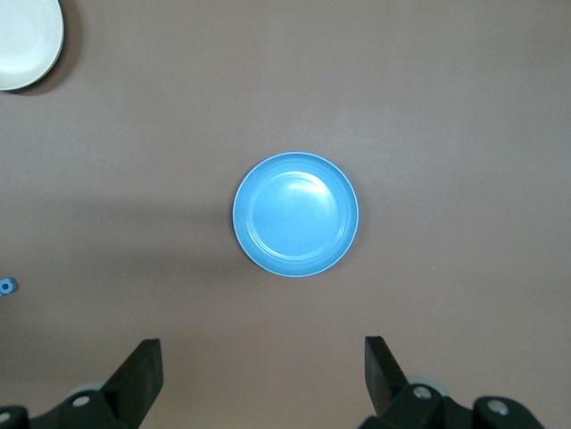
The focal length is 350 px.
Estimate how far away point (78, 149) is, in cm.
55.7
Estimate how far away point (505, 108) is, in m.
0.548
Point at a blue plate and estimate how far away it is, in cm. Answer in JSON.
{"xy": [296, 207], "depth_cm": 56.0}
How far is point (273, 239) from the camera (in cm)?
56.5
